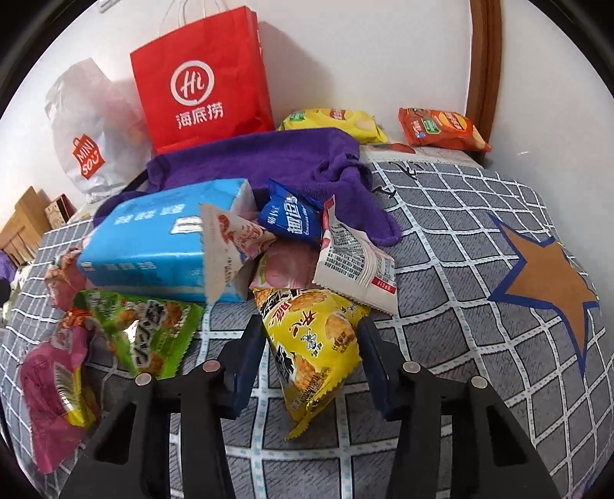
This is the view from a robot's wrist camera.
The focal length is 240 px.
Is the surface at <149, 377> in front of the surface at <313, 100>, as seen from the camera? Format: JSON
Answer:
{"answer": true}
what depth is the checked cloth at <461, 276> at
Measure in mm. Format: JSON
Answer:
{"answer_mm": 157}
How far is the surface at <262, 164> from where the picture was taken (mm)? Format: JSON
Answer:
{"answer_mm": 318}
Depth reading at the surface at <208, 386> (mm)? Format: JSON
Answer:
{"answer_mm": 66}
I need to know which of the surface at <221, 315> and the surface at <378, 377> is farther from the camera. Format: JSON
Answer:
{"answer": "surface at <221, 315>"}
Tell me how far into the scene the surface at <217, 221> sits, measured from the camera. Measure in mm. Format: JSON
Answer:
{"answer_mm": 90}
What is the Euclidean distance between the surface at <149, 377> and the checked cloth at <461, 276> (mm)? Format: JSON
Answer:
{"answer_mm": 199}
